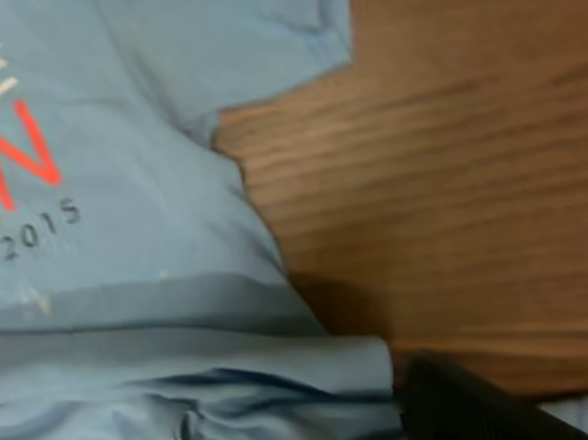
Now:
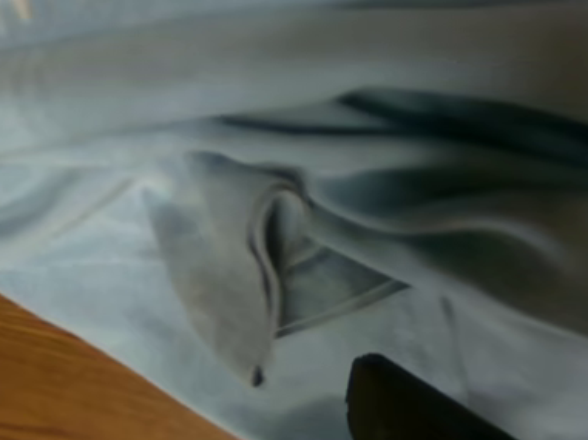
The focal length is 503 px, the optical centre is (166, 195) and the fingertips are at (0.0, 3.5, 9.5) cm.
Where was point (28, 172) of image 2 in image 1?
[40, 403]
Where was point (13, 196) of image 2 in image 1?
[25, 419]
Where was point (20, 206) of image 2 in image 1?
[32, 422]
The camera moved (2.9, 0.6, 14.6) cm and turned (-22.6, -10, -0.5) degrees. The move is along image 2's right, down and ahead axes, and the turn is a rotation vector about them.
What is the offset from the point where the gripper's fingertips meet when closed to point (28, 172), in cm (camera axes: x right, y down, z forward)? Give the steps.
Same point in image 1: (40, 403)
Lens distortion: small
Without the rotation = (40, 403) rotated by (22.6, 10, 0.5) degrees = (136, 190)
Parallax in x = 136 - 28 = 108 px
Pixels from centre = 136 - 166 = -30 px
Depth = (focal length * move right - pixels from centre * move ahead) / parallax = (503 * 2.9 - (-30) * 14.6) / 108 = (1458.7 - (-438)) / 108 = 1896.7 / 108 = 17.6 cm
Right of the camera = (x - centre x) * depth / focal length = (28 - 166) * 17.6 / 503 = -4.8 cm
Down from the camera = (y - centre y) * depth / focal length = (172 - 195) * 17.6 / 503 = -0.8 cm
Offset = (right, down, depth) - fingertips = (-4.8, -0.8, 17.6) - (0.0, 3.5, 9.5) = (-4.8, -4.3, 8.1) cm
Between the fingers? no
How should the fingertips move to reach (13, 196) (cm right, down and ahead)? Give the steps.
Same point in image 1: (25, 419)
Lens distortion: small
Without the rotation = (25, 419) rotated by (22.6, 10, 0.5) degrees = (124, 203)
Parallax in x = 124 - 13 = 111 px
Pixels from centre = 124 - 166 = -42 px
Depth = (focal length * move right - pixels from centre * move ahead) / parallax = (503 * 2.9 - (-42) * 14.6) / 111 = (1458.7 - (-613.2)) / 111 = 2071.9 / 111 = 18.7 cm
Right of the camera = (x - centre x) * depth / focal length = (13 - 166) * 18.7 / 503 = -5.7 cm
Down from the camera = (y - centre y) * depth / focal length = (196 - 195) * 18.7 / 503 = 0.0 cm
Offset = (right, down, depth) - fingertips = (-5.7, 0.0, 18.7) - (0.0, 3.5, 9.5) = (-5.7, -3.5, 9.2) cm
Between the fingers? no
